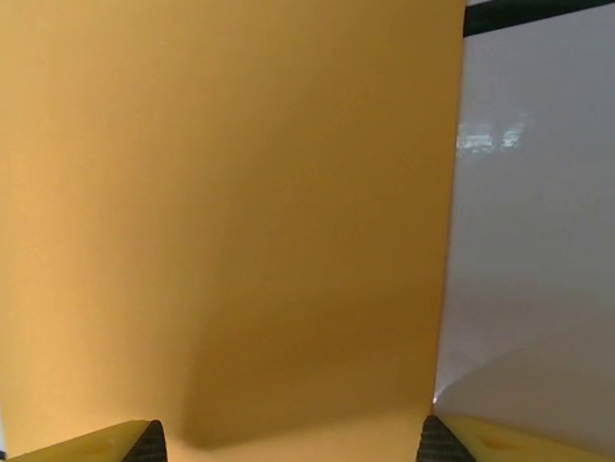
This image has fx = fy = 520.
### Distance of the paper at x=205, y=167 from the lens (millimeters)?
100mm

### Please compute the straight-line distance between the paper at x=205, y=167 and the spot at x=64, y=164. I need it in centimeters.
4.1cm

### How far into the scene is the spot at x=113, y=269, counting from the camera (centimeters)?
11.9cm

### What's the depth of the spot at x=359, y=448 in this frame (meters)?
0.098m

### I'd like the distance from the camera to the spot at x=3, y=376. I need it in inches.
6.1in

